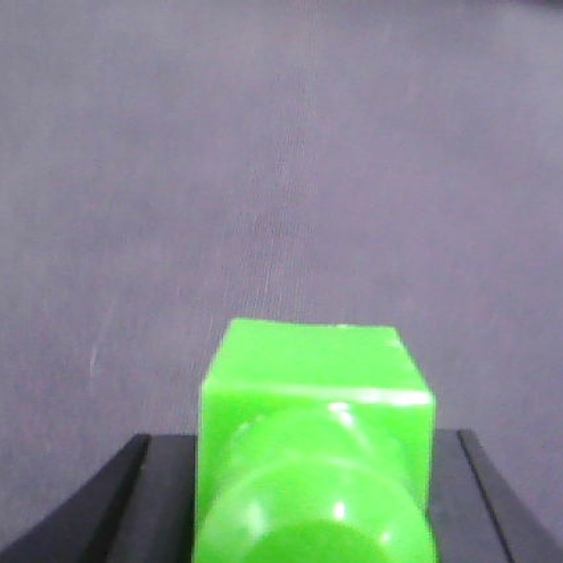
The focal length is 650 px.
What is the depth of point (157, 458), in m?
0.10
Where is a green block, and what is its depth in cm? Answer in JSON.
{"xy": [314, 543], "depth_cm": 7.7}
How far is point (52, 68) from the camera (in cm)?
56.5
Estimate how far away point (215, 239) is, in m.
0.44
